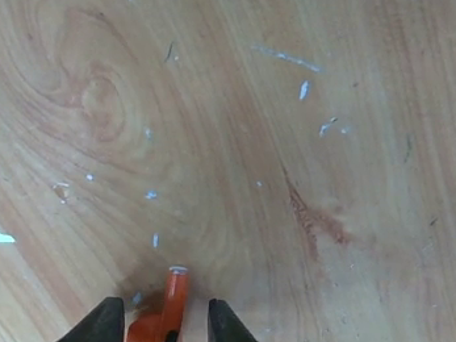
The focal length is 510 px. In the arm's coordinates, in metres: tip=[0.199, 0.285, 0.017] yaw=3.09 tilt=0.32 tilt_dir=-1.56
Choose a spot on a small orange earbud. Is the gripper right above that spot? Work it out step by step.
Small orange earbud: pixel (154, 337)
Going straight down, the gripper lands at: (164, 309)
Offset right in the picture ≈ -0.004 m
Offset up in the picture ≈ -0.009 m
Picture right, in the arm's axes = (cos(yaw), sin(yaw)) = (cos(3.09), sin(3.09)) = (-0.999, 0.052)
Picture up, in the arm's axes = (-sin(yaw), cos(yaw)) = (-0.052, -0.999)
Move = offset right * picture right + offset up * picture up = -0.004 * (-0.999, 0.052) + (-0.009) * (-0.052, -0.999) = (0.004, 0.009) m
Target = tip + move = (0.199, 0.285) + (0.004, 0.009) = (0.203, 0.294) m
Length of the move = sqrt(0.004^2 + 0.009^2) = 0.010 m
Lined up (within 0.02 m)? 0.010 < 0.02, so yes
